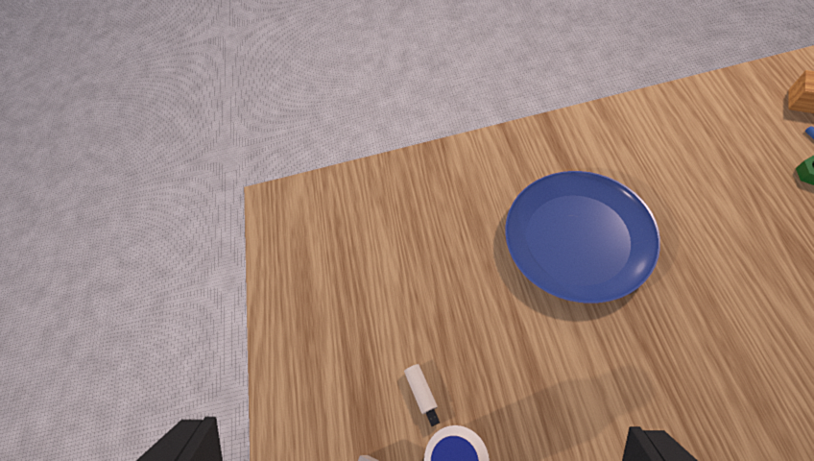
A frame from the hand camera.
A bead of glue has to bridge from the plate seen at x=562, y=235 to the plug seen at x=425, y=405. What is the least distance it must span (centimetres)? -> 12.6 centimetres
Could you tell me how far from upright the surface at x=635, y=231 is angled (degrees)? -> 63°
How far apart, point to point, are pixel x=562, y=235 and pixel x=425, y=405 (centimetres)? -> 20.7 centimetres
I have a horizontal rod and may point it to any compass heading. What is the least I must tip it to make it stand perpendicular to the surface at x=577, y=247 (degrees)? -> 90°
